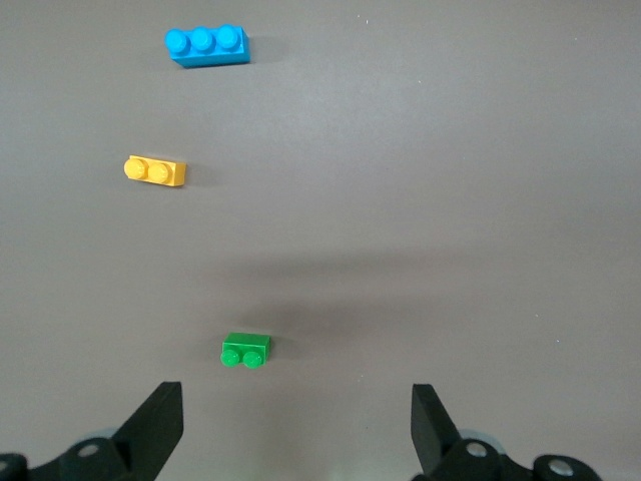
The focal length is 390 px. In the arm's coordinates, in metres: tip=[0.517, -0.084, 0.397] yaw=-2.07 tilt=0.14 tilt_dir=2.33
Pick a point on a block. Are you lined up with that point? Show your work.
Block: pixel (223, 45)
Going straight down, the gripper lands at: (328, 227)
Gap right in the image: about -0.120 m
Gap up in the image: about 0.235 m
Image right, in the arm's axes = (cos(yaw), sin(yaw)) = (cos(-2.07), sin(-2.07)) = (-0.479, -0.878)
Image up, in the arm's axes = (-sin(yaw), cos(yaw)) = (0.878, -0.479)
Move = gap right * image right + gap up * image up = -0.120 * (-0.479, -0.878) + 0.235 * (0.878, -0.479) = (0.264, -0.007) m
New position = tip + move = (0.517, -0.084) + (0.264, -0.007) = (0.781, -0.091) m
Length of the move = sqrt(0.264^2 + (-0.007)^2) = 0.264 m
Lined up (within 0.02 m)? 0.264 >= 0.02, so no
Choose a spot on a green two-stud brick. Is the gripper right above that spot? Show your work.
Green two-stud brick: pixel (243, 348)
Going straight down, the gripper lands at: (328, 227)
Gap right in the image: about -0.123 m
Gap up in the image: about -0.165 m
Image right, in the arm's axes = (cos(yaw), sin(yaw)) = (cos(-2.07), sin(-2.07)) = (-0.479, -0.878)
Image up, in the arm's axes = (-sin(yaw), cos(yaw)) = (0.878, -0.479)
Move = gap right * image right + gap up * image up = -0.123 * (-0.479, -0.878) + (-0.165) * (0.878, -0.479) = (-0.086, 0.187) m
New position = tip + move = (0.517, -0.084) + (-0.086, 0.187) = (0.431, 0.103) m
Length of the move = sqrt((-0.086)^2 + 0.187^2) = 0.206 m
Lined up (within 0.02 m)? 0.206 >= 0.02, so no
